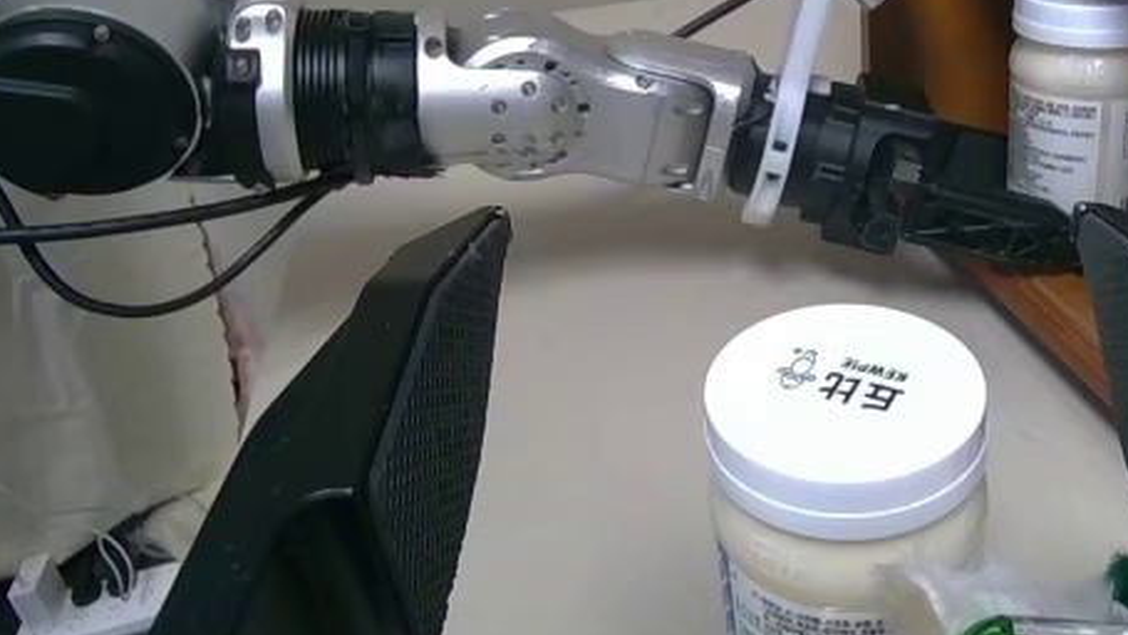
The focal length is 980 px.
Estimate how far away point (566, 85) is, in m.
0.325
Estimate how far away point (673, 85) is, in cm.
33.4
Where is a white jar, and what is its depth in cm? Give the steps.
Location: (844, 408)
Edges: (714, 493), (981, 480)
Size in the image = √((981 - 714)² + (493 - 480)²) = 267 px
Actual size ≈ 4.9 cm
Depth = focal length · actual size / size in the image = 980 · 4.9 / 267 = 18.0 cm
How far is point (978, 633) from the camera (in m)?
0.137
